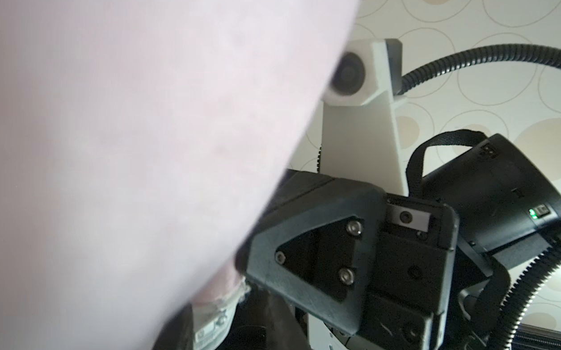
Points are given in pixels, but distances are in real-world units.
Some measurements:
Going straight from pixel (427, 277) to pixel (491, 173) covers 10cm.
In camera coordinates, pixel (538, 314) has a depth of 67cm.
Depth-wise, pixel (493, 216) exceeds pixel (167, 343) by 15cm.
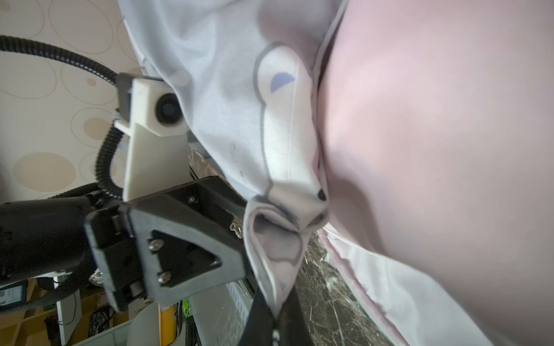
Going straight from pixel (259, 97) to pixel (406, 277) covers 15cm.
In camera coordinates, pixel (345, 302) has a depth of 19cm.
Depth-wise, pixel (73, 156) exceeds pixel (259, 97) by 41cm.
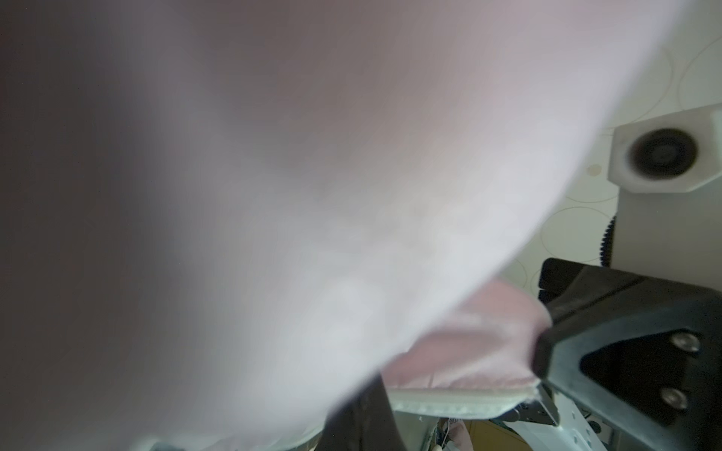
Going straight from pixel (559, 275) to pixel (389, 412) covers 16cm.
In camera coordinates, pixel (559, 275) has a depth of 16cm.
